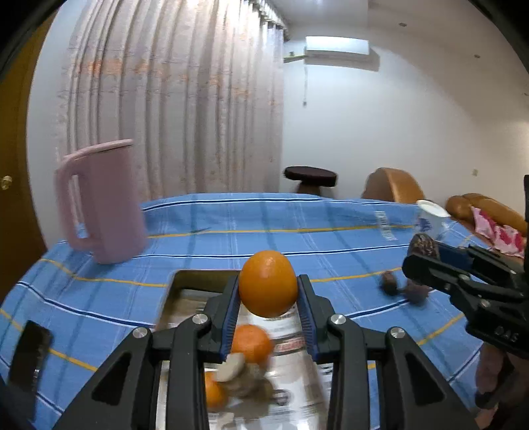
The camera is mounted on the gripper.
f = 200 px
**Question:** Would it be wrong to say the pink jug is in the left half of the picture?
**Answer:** no

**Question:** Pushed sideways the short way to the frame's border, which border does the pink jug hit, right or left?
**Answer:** left

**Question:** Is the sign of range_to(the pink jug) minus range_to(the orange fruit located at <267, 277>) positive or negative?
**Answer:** positive

